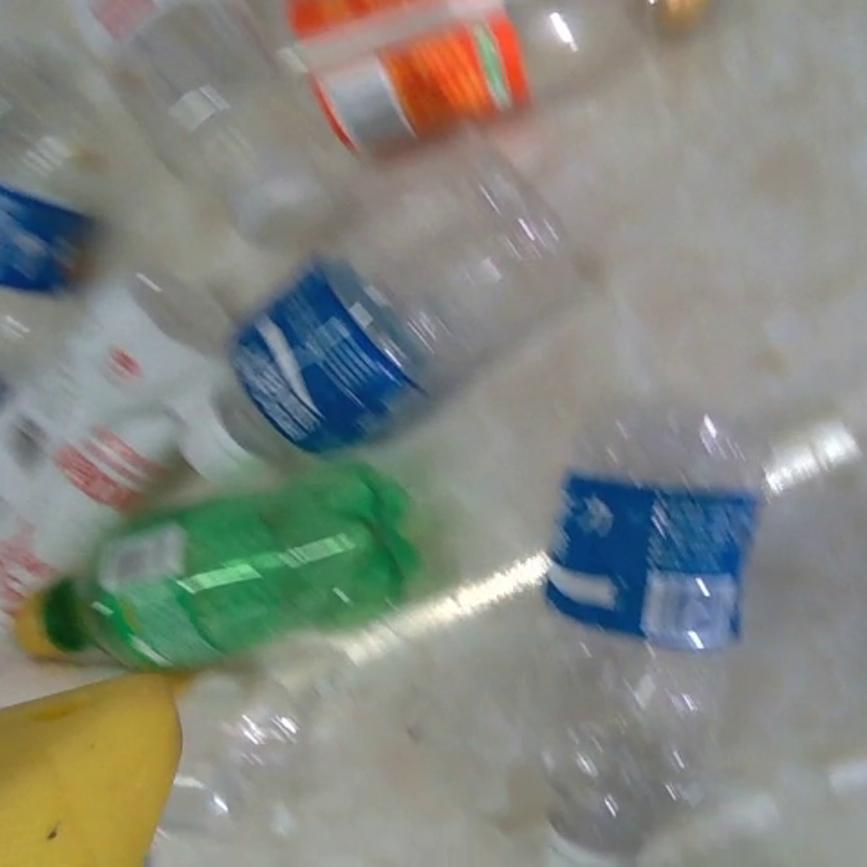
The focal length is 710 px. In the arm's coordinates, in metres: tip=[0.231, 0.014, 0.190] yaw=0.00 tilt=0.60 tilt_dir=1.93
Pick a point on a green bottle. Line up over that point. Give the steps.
Green bottle: pixel (205, 582)
Where the gripper would land: (617, 600)
Error right in the picture ≈ -0.142 m
Error up in the picture ≈ 0.003 m
Picture right, in the arm's axes = (cos(yaw), sin(yaw)) = (cos(0.00), sin(0.00)) = (1.000, 0.000)
Picture up, in the arm's axes = (-sin(yaw), cos(yaw)) = (0.000, 1.000)
Move = error right * picture right + error up * picture up = -0.142 * (1.000, 0.000) + 0.003 * (0.000, 1.000) = (-0.142, 0.003) m
Target = tip + move = (0.231, 0.014) + (-0.142, 0.003) = (0.089, 0.017) m
Length of the move = sqrt((-0.142)^2 + 0.003^2) = 0.142 m
Lined up before the move (within 0.02 m)? 0.142 >= 0.02, so no
